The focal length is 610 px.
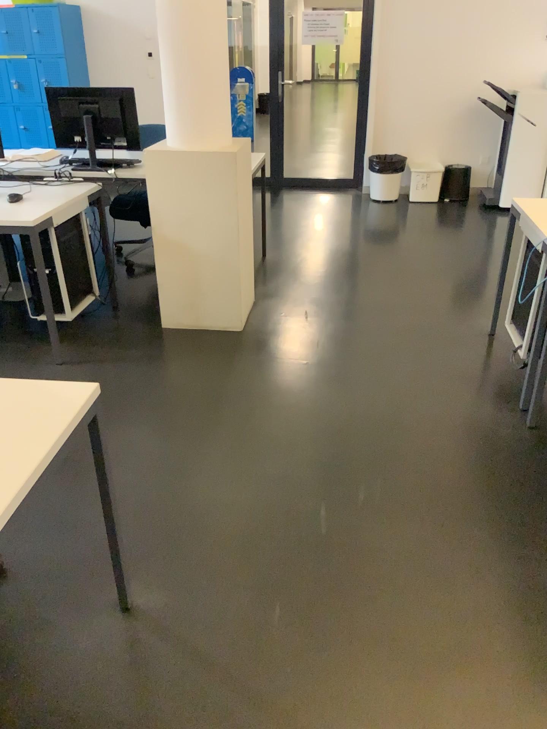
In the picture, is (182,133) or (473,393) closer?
(473,393)

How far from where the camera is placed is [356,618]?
1.70m

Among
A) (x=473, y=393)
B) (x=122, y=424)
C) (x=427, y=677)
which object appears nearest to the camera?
(x=427, y=677)

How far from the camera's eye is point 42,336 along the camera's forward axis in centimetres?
340

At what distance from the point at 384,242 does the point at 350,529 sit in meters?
3.38

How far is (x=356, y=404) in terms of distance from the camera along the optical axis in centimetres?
271

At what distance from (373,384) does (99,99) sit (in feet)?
7.89

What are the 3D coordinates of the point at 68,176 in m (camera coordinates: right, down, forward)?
(-1.23, -1.08, 3.66)

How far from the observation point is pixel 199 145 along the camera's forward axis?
3.01 metres

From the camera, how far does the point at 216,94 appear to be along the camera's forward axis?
2963mm

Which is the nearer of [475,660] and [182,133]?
[475,660]

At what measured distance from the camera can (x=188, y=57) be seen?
112 inches

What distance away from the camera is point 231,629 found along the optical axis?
1668mm

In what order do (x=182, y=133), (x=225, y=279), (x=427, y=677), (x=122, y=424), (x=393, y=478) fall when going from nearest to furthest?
1. (x=427, y=677)
2. (x=393, y=478)
3. (x=122, y=424)
4. (x=182, y=133)
5. (x=225, y=279)

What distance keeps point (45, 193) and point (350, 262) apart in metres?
2.19

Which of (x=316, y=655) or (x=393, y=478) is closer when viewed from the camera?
(x=316, y=655)

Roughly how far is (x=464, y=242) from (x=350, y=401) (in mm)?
2787

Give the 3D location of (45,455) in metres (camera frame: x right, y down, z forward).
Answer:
(-0.44, 0.19, 1.18)

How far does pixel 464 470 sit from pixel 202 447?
1.01m

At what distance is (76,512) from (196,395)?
85cm

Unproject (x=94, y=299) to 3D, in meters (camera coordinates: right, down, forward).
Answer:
(-1.02, -0.33, 3.50)

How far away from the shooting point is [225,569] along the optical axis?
1.86 m

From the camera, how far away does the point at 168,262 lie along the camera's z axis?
3.26 meters
